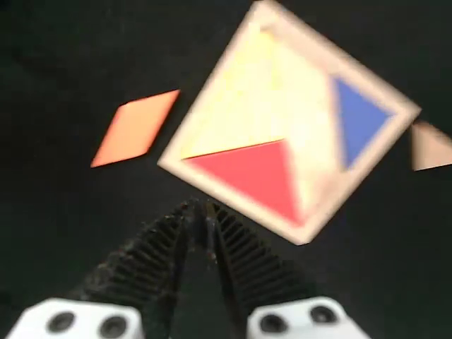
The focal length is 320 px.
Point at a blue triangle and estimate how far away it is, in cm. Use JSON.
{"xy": [361, 116], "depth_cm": 21.2}
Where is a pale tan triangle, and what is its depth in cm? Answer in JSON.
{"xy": [432, 146], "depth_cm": 22.1}
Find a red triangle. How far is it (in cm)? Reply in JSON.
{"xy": [256, 171], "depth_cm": 22.0}
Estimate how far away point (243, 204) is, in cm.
23.0
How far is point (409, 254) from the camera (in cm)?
25.0
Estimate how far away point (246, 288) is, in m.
0.085
